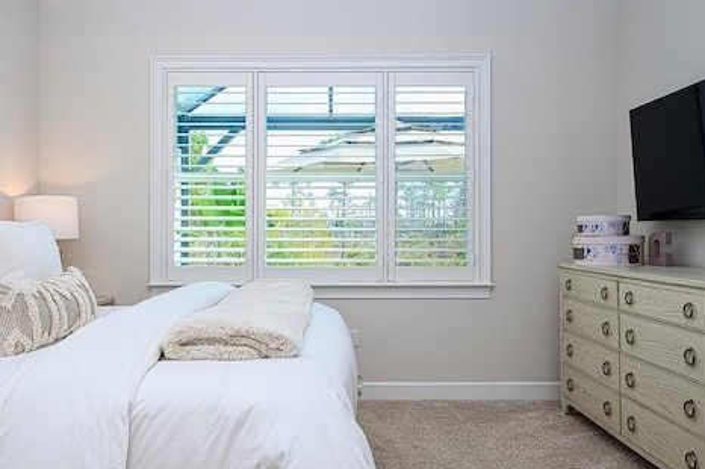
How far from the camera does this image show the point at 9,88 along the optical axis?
3.40 m

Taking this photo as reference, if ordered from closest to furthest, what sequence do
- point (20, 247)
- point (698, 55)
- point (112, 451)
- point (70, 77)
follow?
point (112, 451) → point (20, 247) → point (698, 55) → point (70, 77)

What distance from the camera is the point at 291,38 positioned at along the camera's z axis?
3.83 metres

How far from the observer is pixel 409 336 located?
12.7 ft

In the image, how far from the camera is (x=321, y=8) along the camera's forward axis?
383cm

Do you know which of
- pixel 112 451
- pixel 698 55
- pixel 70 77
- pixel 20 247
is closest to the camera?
pixel 112 451

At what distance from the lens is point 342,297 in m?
3.83

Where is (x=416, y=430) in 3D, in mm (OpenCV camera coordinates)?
(339, 1043, 3249)

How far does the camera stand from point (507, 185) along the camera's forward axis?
3.89 meters

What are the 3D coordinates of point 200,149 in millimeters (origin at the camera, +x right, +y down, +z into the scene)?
(-967, -543, 3801)

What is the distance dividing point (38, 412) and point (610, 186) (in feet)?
11.7

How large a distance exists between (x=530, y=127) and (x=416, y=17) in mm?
998

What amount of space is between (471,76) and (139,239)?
92.3 inches

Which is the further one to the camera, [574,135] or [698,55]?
[574,135]

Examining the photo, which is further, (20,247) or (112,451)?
(20,247)

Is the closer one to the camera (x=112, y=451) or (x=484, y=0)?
(x=112, y=451)

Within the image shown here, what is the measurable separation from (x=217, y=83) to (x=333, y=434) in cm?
288

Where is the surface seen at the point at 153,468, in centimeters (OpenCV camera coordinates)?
(-48, 56, 142)

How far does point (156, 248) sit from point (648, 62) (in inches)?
123

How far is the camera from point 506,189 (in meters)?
3.89

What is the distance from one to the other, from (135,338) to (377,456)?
1567 mm

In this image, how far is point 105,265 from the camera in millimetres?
3778

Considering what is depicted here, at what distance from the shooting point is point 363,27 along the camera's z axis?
3.85 meters
